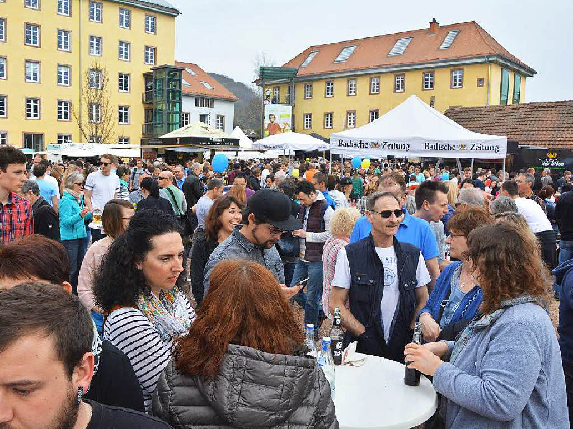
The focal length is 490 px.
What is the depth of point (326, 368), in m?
2.818
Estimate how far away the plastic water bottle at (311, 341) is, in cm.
291.4
